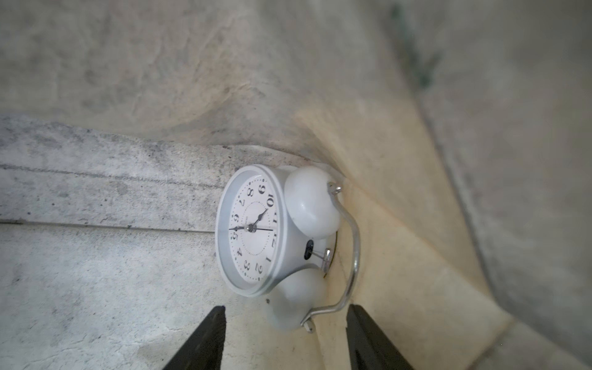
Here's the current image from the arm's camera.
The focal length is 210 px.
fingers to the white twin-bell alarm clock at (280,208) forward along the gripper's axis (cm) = 6.0
